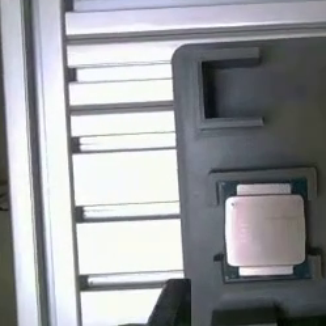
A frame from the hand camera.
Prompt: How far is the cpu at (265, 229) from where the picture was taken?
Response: approximately 265 mm

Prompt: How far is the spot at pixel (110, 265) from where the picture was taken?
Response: approximately 302 mm

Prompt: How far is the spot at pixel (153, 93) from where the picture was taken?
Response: approximately 291 mm

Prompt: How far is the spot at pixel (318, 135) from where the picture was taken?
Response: approximately 271 mm

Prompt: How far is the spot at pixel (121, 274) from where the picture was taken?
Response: approximately 303 mm

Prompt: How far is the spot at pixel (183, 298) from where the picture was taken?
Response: approximately 143 mm

